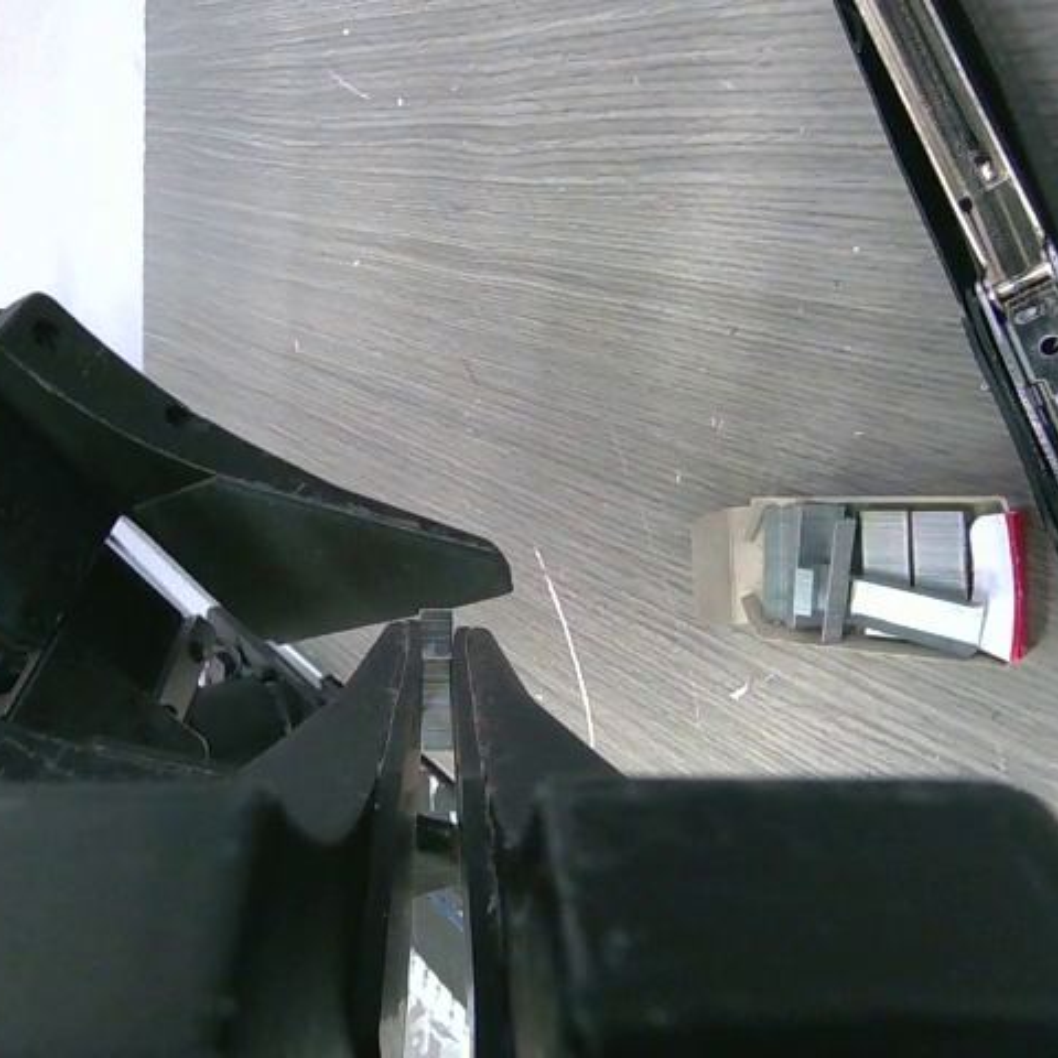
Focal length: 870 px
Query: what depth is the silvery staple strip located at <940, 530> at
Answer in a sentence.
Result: In this image, the depth of the silvery staple strip located at <940, 530> is roughly 0.216 meters.
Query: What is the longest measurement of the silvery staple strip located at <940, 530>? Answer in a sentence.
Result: At full length, the silvery staple strip located at <940, 530> measures close to 0.021 meters.
